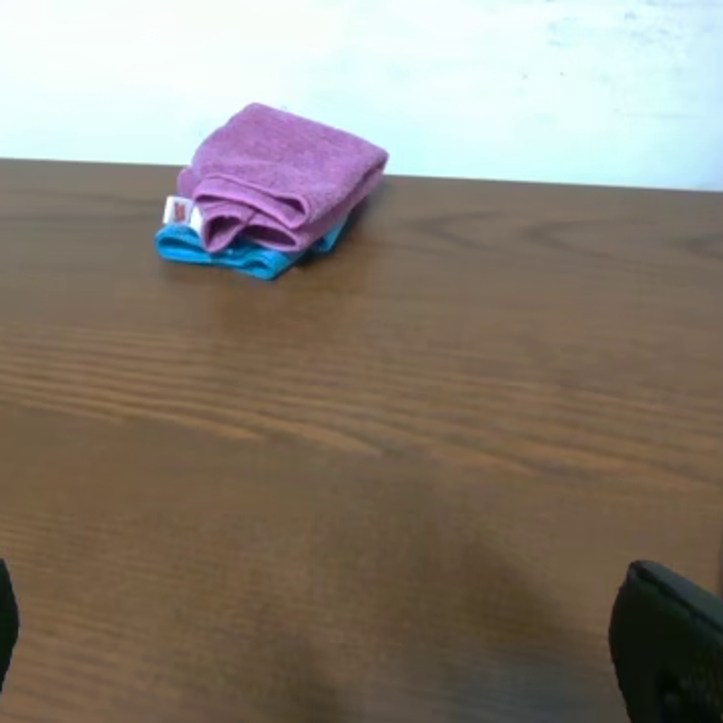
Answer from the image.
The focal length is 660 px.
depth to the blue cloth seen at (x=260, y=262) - 46.2 cm.
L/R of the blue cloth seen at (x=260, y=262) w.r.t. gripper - Left.
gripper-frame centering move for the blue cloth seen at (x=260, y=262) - 3.4 cm to the left, 6.7 cm down.
